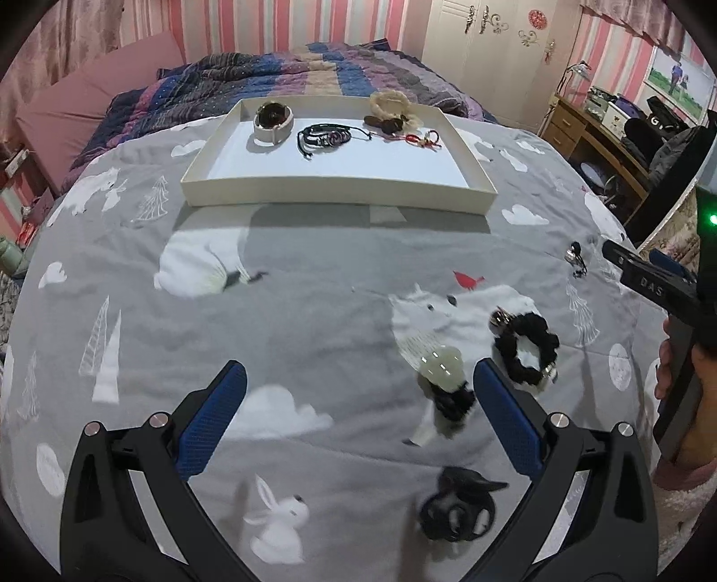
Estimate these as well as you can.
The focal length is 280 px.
nearer the camera, the surface at column 386, row 50 or the surface at column 319, row 418 = The surface at column 319, row 418
larger camera distance the surface at column 426, row 268 or the surface at column 255, row 483 = The surface at column 426, row 268
camera depth of the surface at column 529, row 221 = 297 mm
the surface at column 249, row 481 camera distance = 133 mm
Distance (the surface at column 386, row 50, the surface at column 249, row 481) = 2866 mm
camera range to the surface at column 372, row 520 = 126 mm
straight-line distance the surface at column 372, row 520 to the surface at column 426, row 268 = 201 mm
